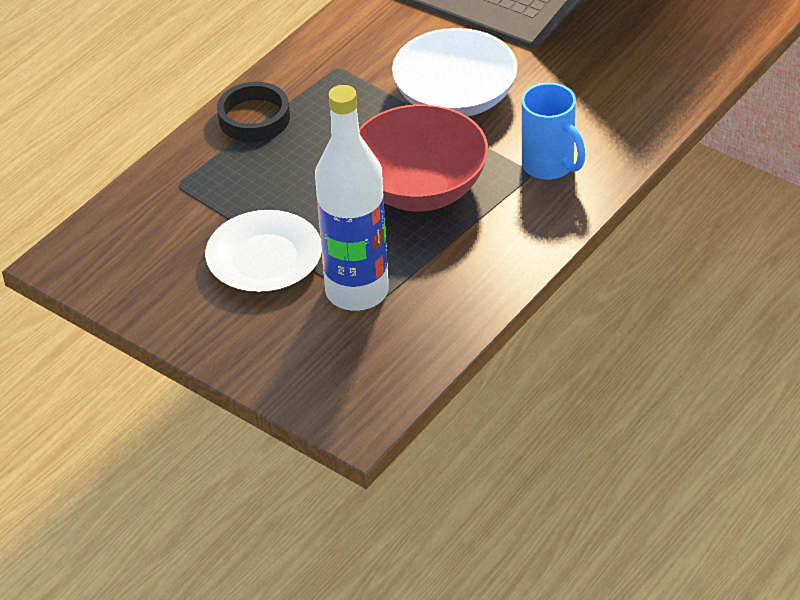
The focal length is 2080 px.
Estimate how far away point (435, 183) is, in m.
2.602
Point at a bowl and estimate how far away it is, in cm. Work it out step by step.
Pixel: (455, 70)
Endpoints: (395, 57), (512, 81)
Apparent size = sqrt((512 - 395)**2 + (81 - 57)**2) = 119 px
Physical size ~ 15.6 cm
Depth = focal length * physical size / apparent size = 2080 * 15.6 / 119 = 272.7 cm
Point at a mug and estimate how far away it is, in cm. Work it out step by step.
Pixel: (550, 132)
Endpoints: (553, 83), (553, 178)
Apparent size = 178 - 83 = 95 px
Physical size ~ 11.8 cm
Depth = focal length * physical size / apparent size = 2080 * 11.8 / 95 = 258.4 cm
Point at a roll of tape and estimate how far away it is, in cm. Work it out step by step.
Pixel: (255, 129)
Endpoints: (218, 112), (289, 112)
Apparent size = 289 - 218 = 71 px
Physical size ~ 9.2 cm
Depth = focal length * physical size / apparent size = 2080 * 9.2 / 71 = 269.5 cm
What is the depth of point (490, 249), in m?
2.524
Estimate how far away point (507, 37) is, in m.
2.801
